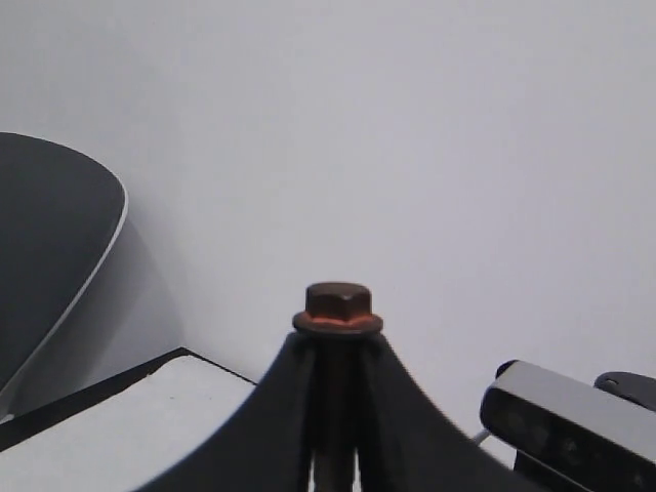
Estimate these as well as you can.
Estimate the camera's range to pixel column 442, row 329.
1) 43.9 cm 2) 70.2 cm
2)
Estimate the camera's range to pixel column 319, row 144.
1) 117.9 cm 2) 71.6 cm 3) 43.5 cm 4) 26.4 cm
2)
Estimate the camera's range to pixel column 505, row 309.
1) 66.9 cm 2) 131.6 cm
1)
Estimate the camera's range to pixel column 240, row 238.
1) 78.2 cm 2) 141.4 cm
1)
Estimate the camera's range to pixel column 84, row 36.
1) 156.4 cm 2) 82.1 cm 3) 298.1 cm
2)
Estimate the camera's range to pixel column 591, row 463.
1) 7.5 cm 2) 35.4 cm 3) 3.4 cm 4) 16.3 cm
4)
